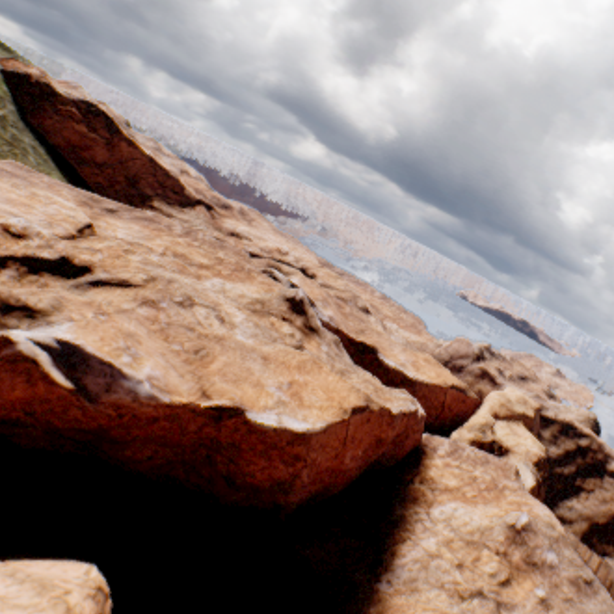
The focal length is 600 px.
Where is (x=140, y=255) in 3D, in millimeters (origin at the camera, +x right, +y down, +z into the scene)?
(-11331, -3940, 44874)

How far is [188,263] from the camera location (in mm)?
57773

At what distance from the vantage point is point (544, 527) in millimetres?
45719

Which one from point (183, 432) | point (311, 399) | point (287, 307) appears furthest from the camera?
point (287, 307)

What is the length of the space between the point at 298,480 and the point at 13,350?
1775 centimetres

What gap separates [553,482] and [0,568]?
63833 millimetres

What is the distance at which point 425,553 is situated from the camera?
42324 millimetres

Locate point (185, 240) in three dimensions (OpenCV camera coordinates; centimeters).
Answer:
(-1145, -682, 6112)

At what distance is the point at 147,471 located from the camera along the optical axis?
36111 mm

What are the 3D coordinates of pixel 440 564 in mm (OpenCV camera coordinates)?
(9018, 16469, 41369)

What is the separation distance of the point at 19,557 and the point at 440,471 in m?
34.4

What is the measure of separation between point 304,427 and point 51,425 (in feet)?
40.4

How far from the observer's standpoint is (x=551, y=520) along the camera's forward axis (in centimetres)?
4714

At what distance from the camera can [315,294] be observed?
6757cm

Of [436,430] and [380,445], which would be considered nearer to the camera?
[380,445]

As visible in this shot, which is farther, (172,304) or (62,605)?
(172,304)

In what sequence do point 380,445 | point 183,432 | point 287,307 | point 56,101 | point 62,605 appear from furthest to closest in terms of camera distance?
point 56,101, point 287,307, point 380,445, point 183,432, point 62,605

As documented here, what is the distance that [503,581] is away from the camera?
136 ft

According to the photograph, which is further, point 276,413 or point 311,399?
point 311,399

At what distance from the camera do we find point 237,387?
3742 centimetres

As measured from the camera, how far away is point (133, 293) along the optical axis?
3985 cm

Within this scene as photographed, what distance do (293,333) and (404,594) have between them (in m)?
21.9

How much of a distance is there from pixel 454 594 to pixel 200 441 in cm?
1870
